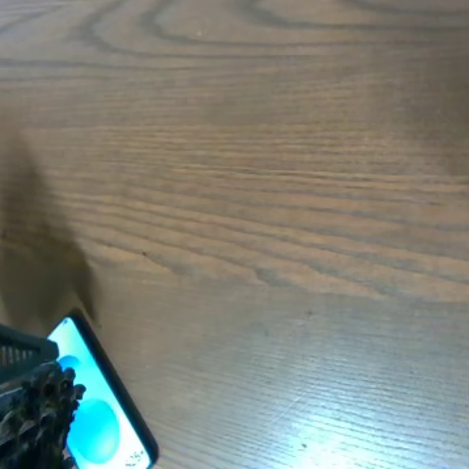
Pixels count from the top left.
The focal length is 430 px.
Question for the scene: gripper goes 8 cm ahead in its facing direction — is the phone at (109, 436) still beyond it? Yes
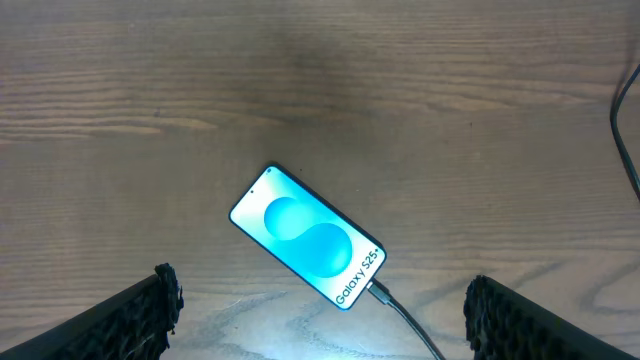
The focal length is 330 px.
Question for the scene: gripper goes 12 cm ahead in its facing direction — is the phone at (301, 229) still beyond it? Yes
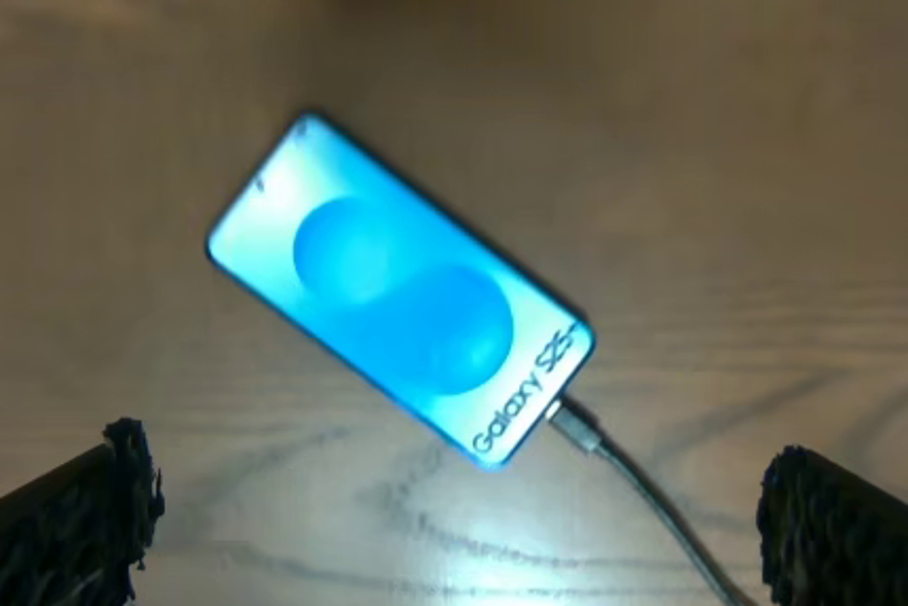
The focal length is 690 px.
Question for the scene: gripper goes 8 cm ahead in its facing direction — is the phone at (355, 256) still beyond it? Yes
